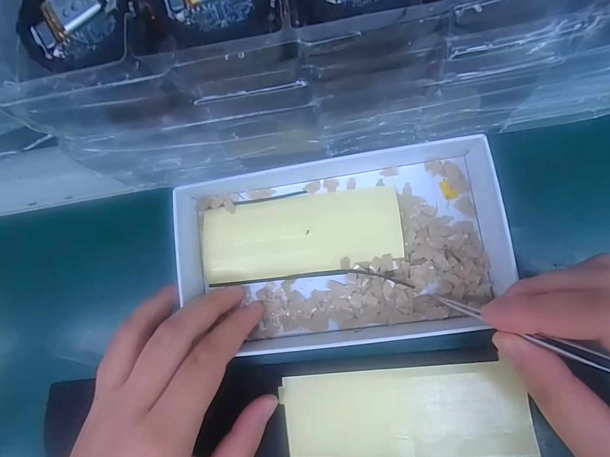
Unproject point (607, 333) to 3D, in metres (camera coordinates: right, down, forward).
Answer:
(0.101, 0.035, 0.107)

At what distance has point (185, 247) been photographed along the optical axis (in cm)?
18.6

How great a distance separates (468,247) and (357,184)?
7.3 centimetres

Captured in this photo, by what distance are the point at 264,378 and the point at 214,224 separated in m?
0.096

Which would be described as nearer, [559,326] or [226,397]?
[559,326]

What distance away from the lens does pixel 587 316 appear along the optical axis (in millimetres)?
111

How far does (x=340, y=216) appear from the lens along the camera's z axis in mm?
192

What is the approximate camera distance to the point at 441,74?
13.4 centimetres

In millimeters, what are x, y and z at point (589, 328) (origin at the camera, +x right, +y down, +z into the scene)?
(98, 35, 111)

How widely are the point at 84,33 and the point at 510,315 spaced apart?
20.7cm

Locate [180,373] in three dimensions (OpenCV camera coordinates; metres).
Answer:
(-0.059, 0.069, 0.152)

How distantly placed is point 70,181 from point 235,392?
0.173 meters

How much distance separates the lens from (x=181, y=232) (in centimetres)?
18.3

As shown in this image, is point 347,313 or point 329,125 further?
point 347,313

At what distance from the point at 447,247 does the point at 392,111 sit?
84 mm

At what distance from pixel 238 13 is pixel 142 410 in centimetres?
17.4

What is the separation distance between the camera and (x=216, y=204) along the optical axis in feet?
0.666

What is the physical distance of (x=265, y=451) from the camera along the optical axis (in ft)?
0.576

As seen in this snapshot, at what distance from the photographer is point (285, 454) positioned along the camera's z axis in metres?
0.181

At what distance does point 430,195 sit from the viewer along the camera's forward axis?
0.624 ft

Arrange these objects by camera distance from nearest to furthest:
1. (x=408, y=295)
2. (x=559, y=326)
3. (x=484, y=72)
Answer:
(x=559, y=326) → (x=484, y=72) → (x=408, y=295)

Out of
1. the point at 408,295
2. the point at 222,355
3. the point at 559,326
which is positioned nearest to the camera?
the point at 559,326
